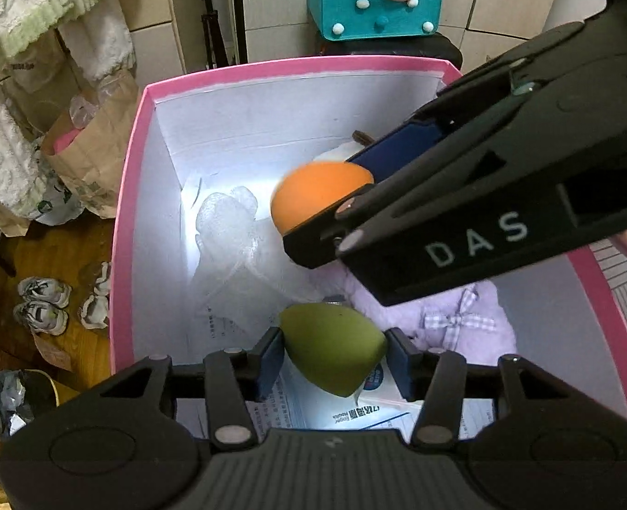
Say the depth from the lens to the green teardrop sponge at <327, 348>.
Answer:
Approx. 132 millimeters
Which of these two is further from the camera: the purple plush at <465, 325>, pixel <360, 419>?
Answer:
Pixel <360, 419>
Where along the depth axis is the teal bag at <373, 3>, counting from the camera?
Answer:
Approx. 578 millimeters
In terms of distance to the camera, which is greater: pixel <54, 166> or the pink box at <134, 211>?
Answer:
Pixel <54, 166>
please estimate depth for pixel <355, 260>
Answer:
Approx. 78 millimeters
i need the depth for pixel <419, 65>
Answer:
Approx. 196 millimeters
